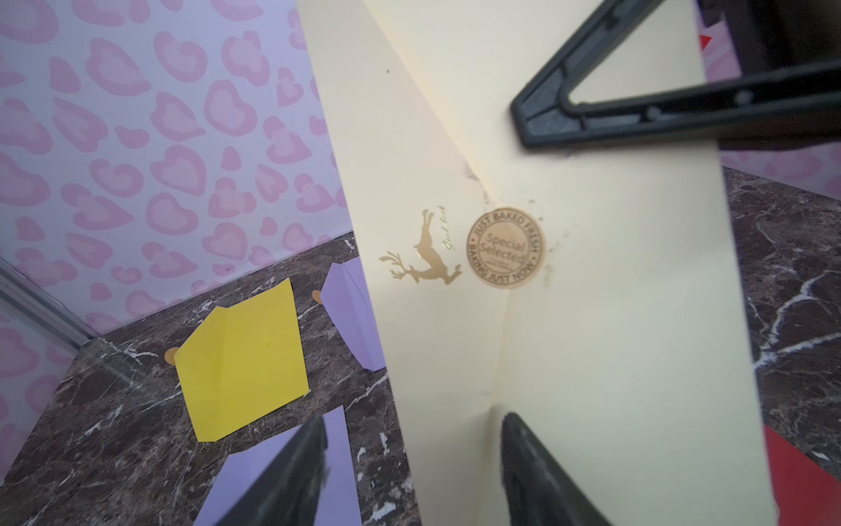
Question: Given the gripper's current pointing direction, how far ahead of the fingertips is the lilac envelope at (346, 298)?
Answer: Approx. 311 mm

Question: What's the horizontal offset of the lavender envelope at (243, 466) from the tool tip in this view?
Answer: Left by 175 mm

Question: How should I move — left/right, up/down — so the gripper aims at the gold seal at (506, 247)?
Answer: Right by 31 mm; up by 49 mm

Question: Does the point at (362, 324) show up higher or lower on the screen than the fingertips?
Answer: Higher

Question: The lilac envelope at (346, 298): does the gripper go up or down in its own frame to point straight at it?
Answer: Down

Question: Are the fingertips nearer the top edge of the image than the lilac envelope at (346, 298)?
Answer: No

